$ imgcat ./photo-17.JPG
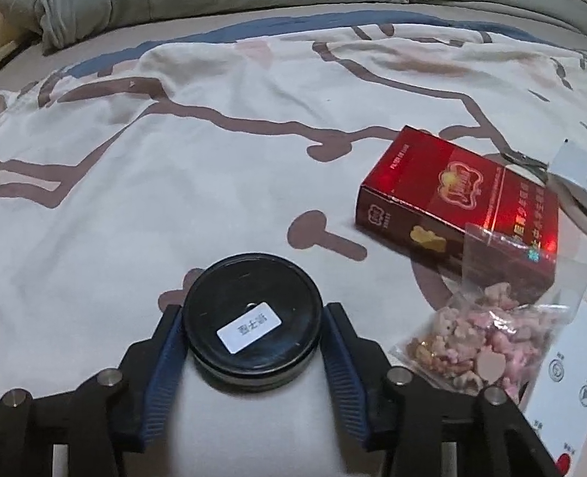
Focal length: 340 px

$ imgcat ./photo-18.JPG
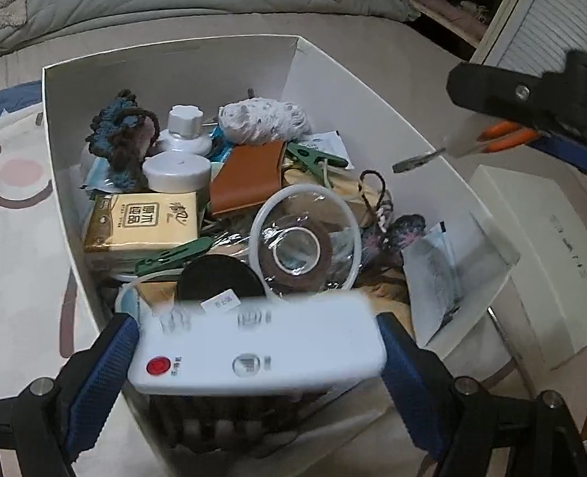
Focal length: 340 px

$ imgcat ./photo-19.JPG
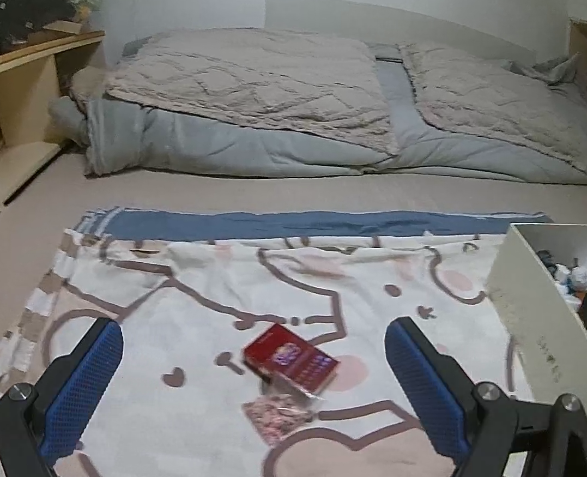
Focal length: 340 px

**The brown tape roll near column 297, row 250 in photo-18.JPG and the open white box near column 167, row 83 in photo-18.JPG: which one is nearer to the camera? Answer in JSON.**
{"estimate": "brown tape roll"}

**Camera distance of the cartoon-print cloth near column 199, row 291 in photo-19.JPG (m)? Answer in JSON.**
{"estimate_m": 0.408}

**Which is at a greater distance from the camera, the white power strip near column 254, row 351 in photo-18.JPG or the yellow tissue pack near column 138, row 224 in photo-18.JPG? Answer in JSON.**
{"estimate": "yellow tissue pack"}

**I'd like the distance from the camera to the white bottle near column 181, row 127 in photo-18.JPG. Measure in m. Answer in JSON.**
{"estimate_m": 0.250}

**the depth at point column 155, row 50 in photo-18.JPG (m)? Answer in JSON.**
{"estimate_m": 0.235}

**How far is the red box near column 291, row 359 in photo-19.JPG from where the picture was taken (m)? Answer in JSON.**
{"estimate_m": 0.325}

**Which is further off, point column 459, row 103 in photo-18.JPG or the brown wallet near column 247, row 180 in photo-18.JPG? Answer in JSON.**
{"estimate": "brown wallet near column 247, row 180 in photo-18.JPG"}

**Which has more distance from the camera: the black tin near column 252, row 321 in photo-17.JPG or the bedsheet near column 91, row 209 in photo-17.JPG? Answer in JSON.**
{"estimate": "bedsheet"}

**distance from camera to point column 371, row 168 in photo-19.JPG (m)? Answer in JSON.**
{"estimate_m": 0.753}

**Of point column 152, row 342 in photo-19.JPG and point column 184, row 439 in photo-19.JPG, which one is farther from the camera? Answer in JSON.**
{"estimate": "point column 152, row 342 in photo-19.JPG"}

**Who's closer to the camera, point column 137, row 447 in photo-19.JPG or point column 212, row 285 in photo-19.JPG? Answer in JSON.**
{"estimate": "point column 137, row 447 in photo-19.JPG"}

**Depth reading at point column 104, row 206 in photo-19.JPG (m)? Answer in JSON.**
{"estimate_m": 0.550}

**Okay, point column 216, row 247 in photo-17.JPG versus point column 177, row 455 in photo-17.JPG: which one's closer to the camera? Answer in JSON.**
{"estimate": "point column 177, row 455 in photo-17.JPG"}

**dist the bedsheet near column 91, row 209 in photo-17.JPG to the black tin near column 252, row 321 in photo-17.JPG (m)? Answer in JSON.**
{"estimate_m": 0.103}

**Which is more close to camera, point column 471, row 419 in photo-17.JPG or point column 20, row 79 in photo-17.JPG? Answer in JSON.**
{"estimate": "point column 471, row 419 in photo-17.JPG"}

